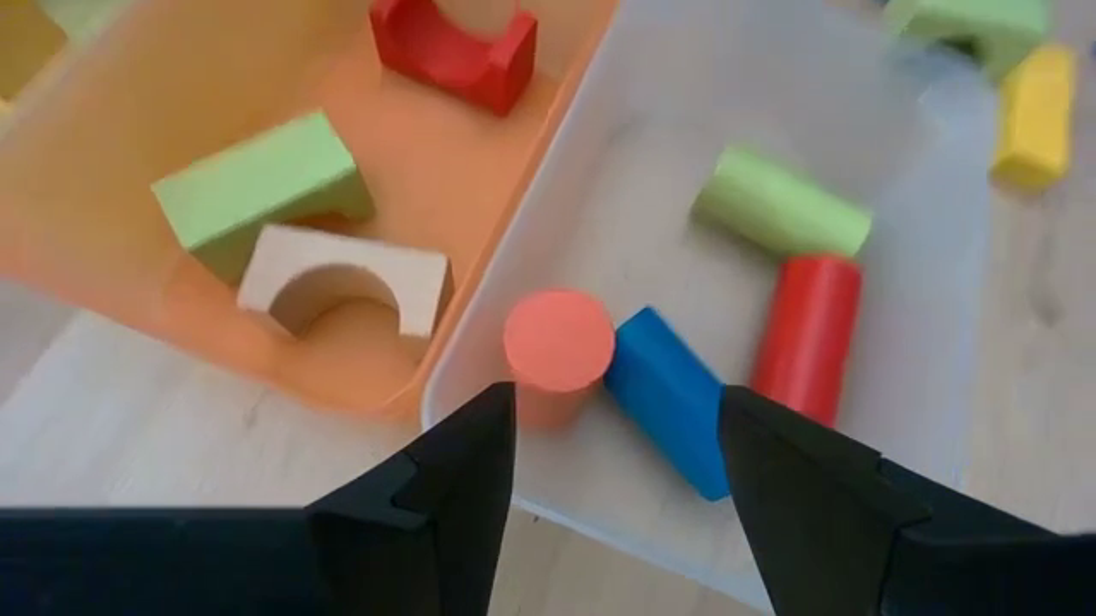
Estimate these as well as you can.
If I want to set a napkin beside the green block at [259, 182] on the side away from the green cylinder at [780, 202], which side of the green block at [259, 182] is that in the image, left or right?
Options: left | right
left
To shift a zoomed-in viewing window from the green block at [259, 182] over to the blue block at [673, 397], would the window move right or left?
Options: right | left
right
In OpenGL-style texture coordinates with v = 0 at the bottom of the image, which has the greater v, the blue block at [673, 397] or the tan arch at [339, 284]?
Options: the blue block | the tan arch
the tan arch
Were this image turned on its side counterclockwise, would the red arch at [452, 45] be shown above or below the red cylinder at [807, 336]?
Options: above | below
below
